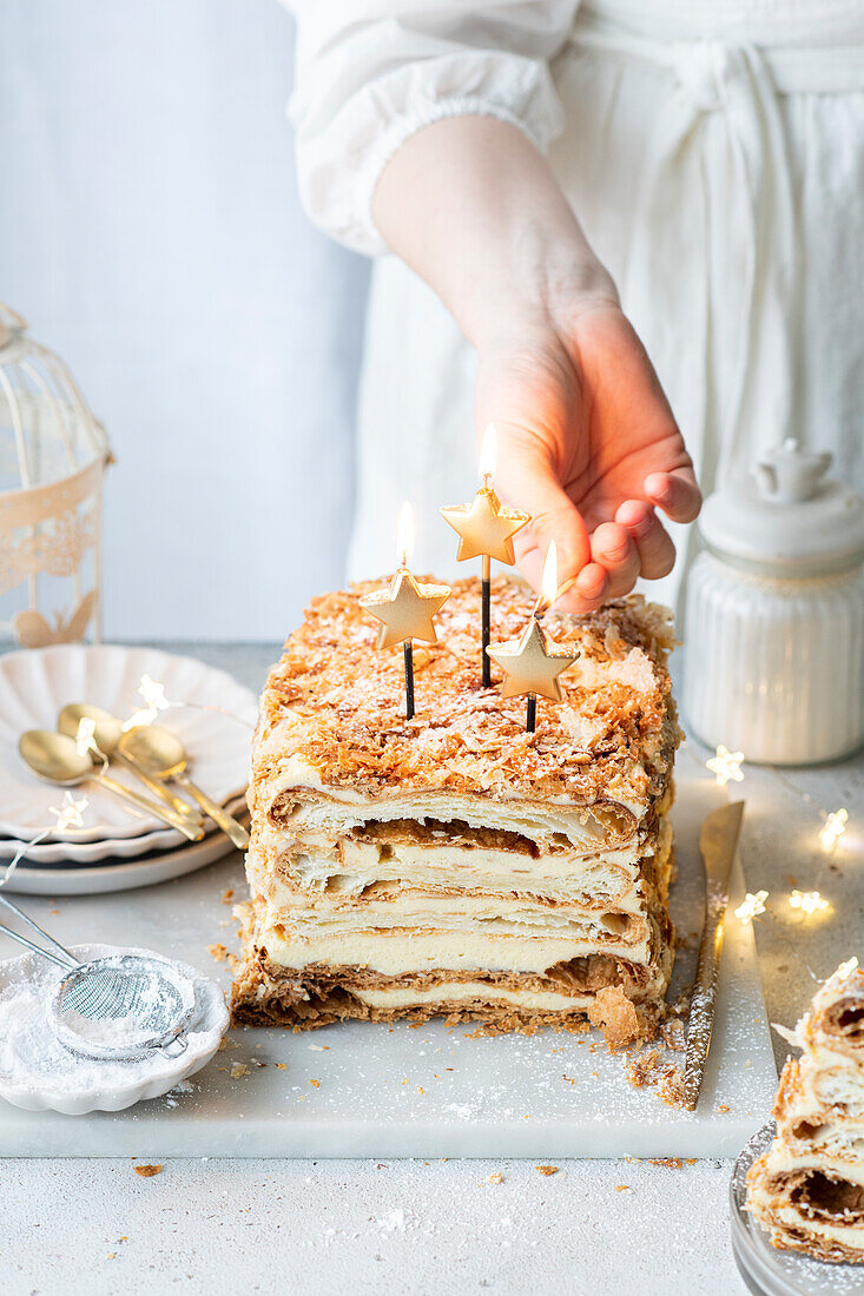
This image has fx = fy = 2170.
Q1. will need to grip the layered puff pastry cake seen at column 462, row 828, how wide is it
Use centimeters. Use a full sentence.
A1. Edge to edge, the layered puff pastry cake seen at column 462, row 828 spans 16 cm.

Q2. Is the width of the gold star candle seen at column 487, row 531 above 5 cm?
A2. No.

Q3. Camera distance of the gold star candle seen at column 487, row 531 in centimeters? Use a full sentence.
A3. As far as I can tell, the gold star candle seen at column 487, row 531 is 74 cm from the camera.

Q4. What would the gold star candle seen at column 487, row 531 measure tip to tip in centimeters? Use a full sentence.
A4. The longest measurement of the gold star candle seen at column 487, row 531 is around 9 cm.

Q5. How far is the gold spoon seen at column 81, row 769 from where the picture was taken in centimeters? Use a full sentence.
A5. Relative to the camera, the gold spoon seen at column 81, row 769 sits at a depth of 85 cm.

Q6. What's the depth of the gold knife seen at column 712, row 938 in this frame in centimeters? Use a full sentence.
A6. The z-distance from the camera to the gold knife seen at column 712, row 938 is 78 cm.

